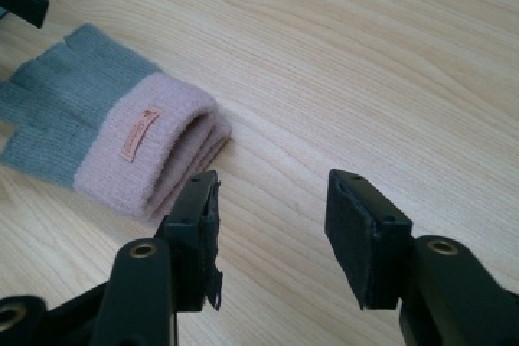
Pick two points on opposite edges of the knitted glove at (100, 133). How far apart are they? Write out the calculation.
Real size ≈ 10.3 cm
Endpoints: (69, 187), (145, 59)
Apparent size = √((145 − 69)² + (187 − 59)²) = 149 px
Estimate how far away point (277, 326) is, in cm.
15.8
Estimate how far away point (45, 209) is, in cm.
19.5
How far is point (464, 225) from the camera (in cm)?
16.8
